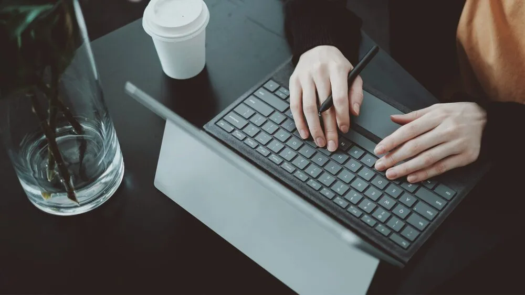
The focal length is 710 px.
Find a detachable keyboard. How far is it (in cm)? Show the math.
Pixel: (333, 173)
Edge pixels: (226, 110), (433, 230)
Size in pixels = √((433 − 226)² + (230 − 110)²) = 239 px
Real size ≈ 27.4 cm
Distance = focal length × real size / size in pixels = 710 × 27.4 / 239 = 81.4 cm
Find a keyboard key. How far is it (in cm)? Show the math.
Pixel: (431, 198)
Edge pixels: (417, 190), (444, 206)
Size in pixels = √((444 − 417)² + (206 − 190)²) = 31 px
Real size ≈ 3.5 cm
Distance = focal length × real size / size in pixels = 710 × 3.5 / 31 = 80.2 cm
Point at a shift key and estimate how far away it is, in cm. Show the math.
Pixel: (271, 99)
Edge pixels: (256, 90), (286, 108)
Size in pixels = √((286 − 256)² + (108 − 90)²) = 35 px
Real size ≈ 4.3 cm
Distance = focal length × real size / size in pixels = 710 × 4.3 / 35 = 87.2 cm
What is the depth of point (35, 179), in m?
0.78
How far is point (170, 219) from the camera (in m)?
0.81
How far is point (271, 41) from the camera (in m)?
0.99
